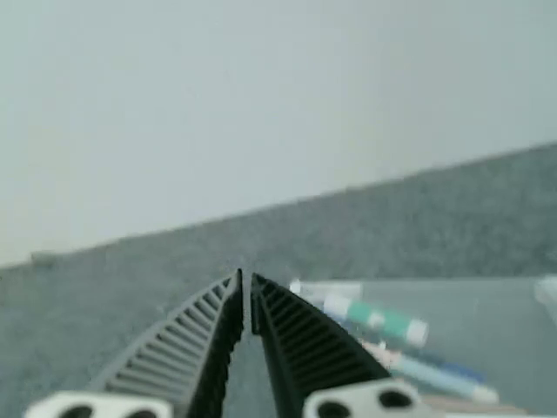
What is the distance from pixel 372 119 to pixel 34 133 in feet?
1.317

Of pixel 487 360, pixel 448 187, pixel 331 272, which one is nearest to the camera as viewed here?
pixel 487 360

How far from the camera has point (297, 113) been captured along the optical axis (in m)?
0.493

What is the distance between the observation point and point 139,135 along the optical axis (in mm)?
467

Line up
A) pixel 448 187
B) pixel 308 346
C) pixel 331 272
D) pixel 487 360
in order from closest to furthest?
pixel 308 346 < pixel 487 360 < pixel 331 272 < pixel 448 187

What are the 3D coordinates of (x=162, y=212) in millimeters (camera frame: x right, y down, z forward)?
(-144, 0, 493)

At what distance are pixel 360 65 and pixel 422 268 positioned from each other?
257 millimetres

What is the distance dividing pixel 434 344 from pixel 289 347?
230 mm

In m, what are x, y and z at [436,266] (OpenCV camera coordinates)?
(0.143, 0.048, 0.353)

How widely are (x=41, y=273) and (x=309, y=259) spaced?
300 millimetres

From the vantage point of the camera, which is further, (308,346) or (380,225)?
(380,225)

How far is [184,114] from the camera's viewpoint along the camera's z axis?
468 mm

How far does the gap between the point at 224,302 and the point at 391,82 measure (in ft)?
1.465

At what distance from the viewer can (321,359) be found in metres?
0.088

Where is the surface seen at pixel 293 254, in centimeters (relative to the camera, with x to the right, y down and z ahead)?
(1.7, 4.3, 40.1)

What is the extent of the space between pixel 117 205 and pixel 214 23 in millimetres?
242

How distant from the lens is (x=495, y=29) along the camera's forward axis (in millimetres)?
464

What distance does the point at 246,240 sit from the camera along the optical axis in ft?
1.435

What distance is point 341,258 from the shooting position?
38.3cm

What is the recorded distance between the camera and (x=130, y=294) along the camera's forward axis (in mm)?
388

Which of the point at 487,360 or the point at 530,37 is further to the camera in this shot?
the point at 530,37

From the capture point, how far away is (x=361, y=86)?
19.07 inches

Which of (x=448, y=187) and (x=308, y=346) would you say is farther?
(x=448, y=187)
